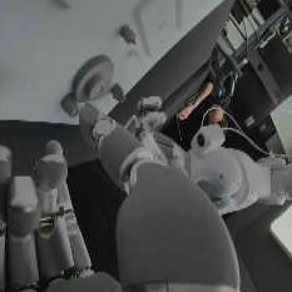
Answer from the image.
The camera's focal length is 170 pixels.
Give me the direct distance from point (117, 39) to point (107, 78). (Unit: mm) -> ~41 millimetres.
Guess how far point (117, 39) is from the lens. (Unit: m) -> ~0.189 metres.
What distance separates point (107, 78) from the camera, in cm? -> ~20.8 centimetres.
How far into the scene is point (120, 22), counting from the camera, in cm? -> ~16.9 centimetres.
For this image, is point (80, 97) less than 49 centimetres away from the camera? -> Yes.
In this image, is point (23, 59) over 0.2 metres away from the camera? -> No.
